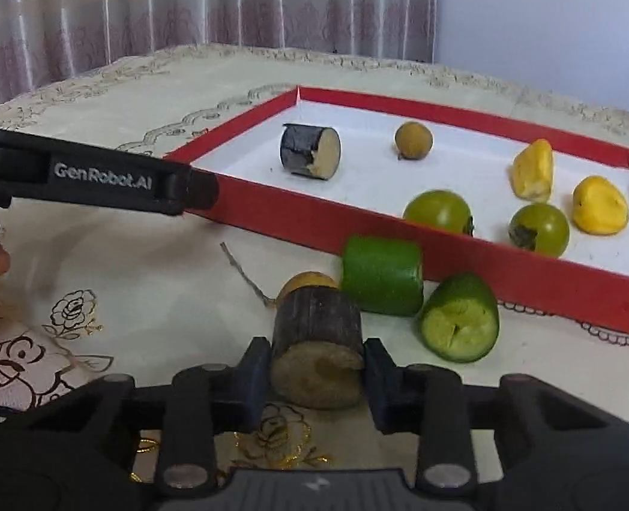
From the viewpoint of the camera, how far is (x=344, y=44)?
1.187 meters

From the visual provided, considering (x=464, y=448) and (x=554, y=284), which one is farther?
(x=554, y=284)

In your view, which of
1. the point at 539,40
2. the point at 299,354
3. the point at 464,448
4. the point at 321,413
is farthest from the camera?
the point at 539,40

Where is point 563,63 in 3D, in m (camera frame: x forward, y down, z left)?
(0.973, -0.504, -0.662)

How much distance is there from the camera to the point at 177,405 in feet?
0.255

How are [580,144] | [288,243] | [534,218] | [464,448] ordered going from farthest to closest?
[580,144], [288,243], [534,218], [464,448]

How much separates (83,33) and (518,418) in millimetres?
1022

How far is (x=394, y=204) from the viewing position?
0.274m

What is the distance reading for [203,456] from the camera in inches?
2.49

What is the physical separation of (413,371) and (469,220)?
0.136 meters

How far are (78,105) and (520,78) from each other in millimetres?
1111

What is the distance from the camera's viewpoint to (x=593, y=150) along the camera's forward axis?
30.0 centimetres

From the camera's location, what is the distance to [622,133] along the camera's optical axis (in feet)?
1.401

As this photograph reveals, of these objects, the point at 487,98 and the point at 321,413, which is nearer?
the point at 321,413

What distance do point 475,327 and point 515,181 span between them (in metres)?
0.167

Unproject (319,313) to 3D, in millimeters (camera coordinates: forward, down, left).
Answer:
(136, 18, -2)

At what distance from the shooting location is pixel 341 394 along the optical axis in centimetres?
13.5

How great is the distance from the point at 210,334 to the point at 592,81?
3.845 feet

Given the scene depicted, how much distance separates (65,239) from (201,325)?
4.86 inches

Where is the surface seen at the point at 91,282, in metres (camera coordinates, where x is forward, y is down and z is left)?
(0.212, 0.015, 0.116)

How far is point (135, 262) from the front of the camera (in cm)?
22.8

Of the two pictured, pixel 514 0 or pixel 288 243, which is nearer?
pixel 288 243

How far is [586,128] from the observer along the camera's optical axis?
42.9 centimetres
